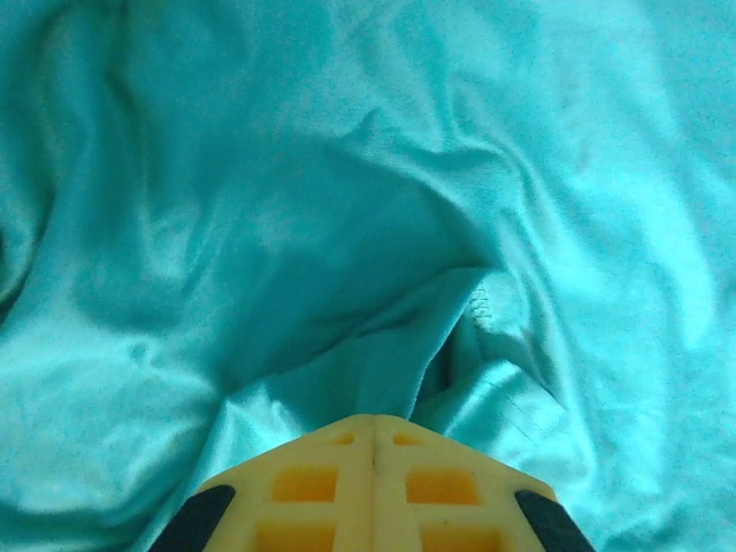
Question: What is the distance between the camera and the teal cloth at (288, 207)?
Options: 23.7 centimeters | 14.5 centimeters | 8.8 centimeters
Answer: 14.5 centimeters

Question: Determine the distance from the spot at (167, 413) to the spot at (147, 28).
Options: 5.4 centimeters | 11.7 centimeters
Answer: 11.7 centimeters

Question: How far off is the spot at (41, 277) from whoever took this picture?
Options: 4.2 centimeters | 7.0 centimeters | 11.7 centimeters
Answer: 11.7 centimeters

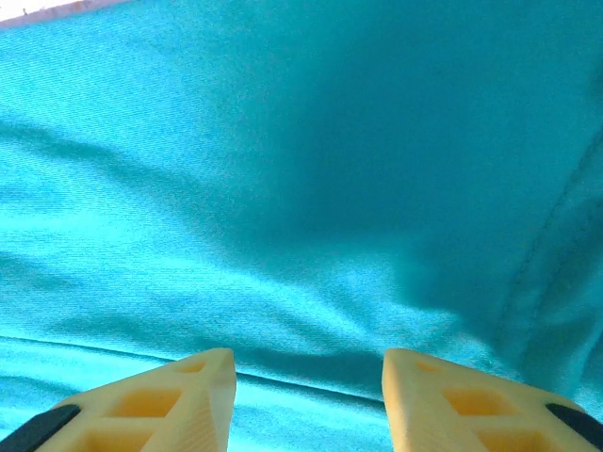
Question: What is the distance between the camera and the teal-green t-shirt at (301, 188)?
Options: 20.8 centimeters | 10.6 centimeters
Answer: 10.6 centimeters

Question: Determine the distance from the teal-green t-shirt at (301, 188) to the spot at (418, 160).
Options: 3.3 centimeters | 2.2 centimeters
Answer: 3.3 centimeters

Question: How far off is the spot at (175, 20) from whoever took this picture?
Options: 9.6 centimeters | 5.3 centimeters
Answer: 9.6 centimeters

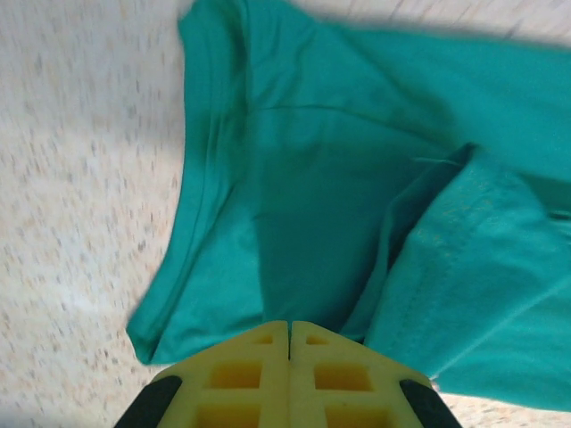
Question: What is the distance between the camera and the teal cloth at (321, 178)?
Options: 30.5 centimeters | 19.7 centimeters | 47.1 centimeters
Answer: 19.7 centimeters

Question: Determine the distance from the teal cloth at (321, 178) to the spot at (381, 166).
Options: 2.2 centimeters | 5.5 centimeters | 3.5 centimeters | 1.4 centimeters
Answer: 3.5 centimeters

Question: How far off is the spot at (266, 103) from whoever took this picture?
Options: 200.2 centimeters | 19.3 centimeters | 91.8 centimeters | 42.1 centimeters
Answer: 19.3 centimeters

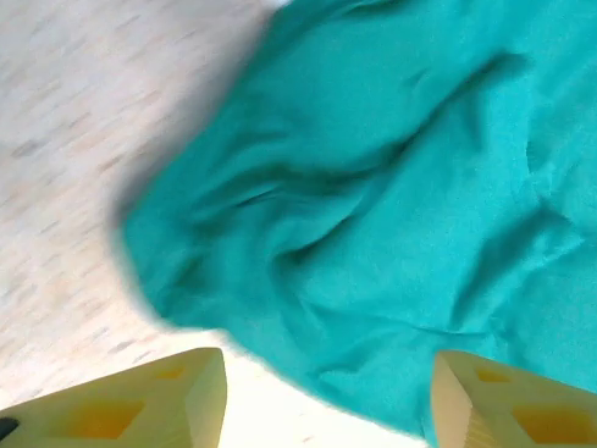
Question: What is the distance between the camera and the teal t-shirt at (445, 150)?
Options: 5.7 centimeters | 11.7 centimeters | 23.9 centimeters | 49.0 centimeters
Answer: 23.9 centimeters

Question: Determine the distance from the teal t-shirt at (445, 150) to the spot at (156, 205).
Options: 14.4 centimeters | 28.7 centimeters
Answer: 14.4 centimeters

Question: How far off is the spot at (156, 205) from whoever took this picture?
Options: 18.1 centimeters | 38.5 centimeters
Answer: 18.1 centimeters

